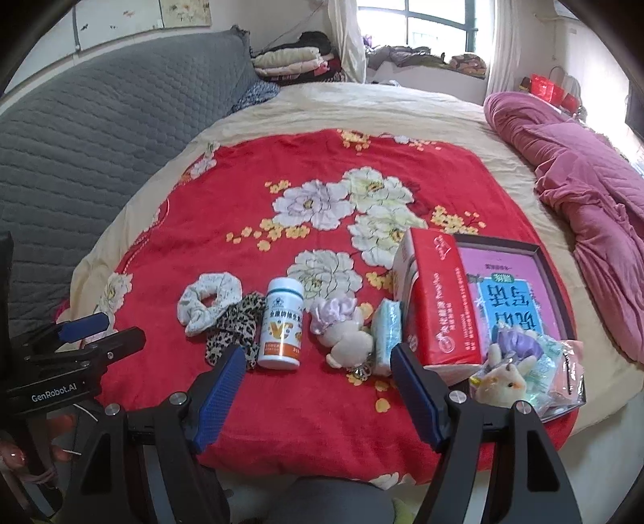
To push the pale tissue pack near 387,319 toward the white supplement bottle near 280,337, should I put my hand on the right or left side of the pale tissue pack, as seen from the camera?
right
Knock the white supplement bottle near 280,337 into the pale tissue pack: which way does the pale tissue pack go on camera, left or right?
right
